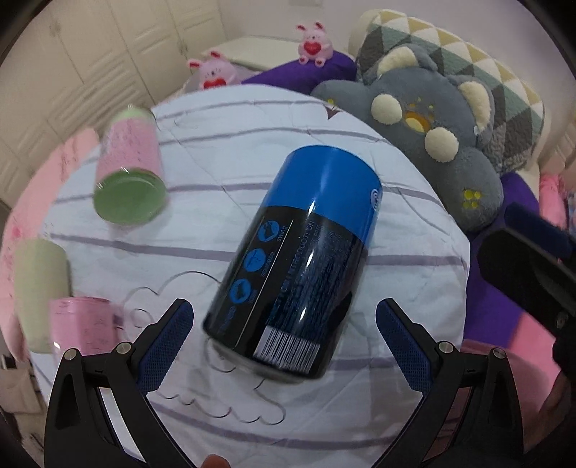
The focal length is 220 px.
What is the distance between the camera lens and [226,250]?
156 mm

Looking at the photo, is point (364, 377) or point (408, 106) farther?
point (408, 106)

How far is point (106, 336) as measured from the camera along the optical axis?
11.1 cm

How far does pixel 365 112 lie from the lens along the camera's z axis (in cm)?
53.7

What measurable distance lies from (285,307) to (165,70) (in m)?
2.00

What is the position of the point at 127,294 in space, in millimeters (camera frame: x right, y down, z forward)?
(-129, 48, 148)

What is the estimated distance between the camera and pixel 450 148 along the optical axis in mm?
404

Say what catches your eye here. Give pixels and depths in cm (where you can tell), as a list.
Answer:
- pale green cup [39,284]
- pink cup [77,324]
- round table [414,230]: 14.6 cm

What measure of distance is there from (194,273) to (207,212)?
51mm

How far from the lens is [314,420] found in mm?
101

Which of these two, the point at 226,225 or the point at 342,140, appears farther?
the point at 342,140

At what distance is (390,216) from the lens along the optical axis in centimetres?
15.2

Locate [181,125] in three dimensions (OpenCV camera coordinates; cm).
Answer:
(-12.6, -13.8, 22.9)

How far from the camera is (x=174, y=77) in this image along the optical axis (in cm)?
131.1

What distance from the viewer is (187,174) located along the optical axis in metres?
0.19

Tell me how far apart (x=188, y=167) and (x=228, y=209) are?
0.234ft

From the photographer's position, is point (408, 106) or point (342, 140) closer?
point (342, 140)

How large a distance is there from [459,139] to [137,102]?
2.00m
